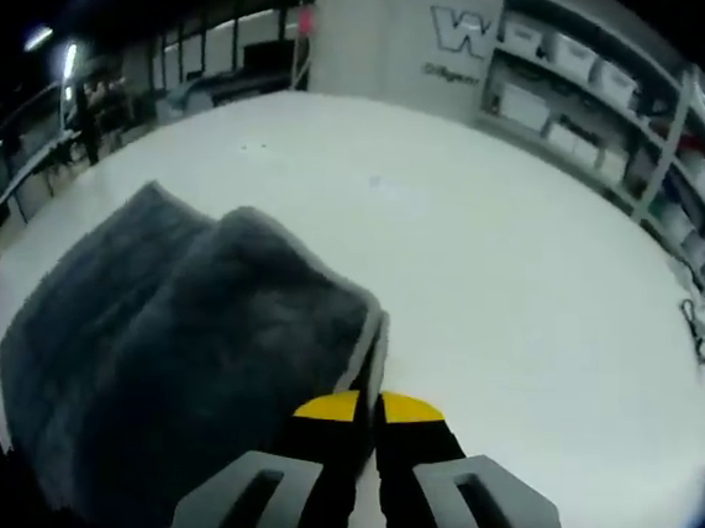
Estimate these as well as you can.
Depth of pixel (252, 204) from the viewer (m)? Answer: 0.262
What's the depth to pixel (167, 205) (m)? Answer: 0.233
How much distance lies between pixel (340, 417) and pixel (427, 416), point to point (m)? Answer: 0.032
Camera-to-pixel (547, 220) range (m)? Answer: 0.316
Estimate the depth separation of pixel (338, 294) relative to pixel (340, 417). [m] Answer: 0.073
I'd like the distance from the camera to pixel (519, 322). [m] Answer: 0.180
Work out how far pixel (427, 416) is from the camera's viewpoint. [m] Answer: 0.081
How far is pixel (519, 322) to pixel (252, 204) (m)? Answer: 0.280
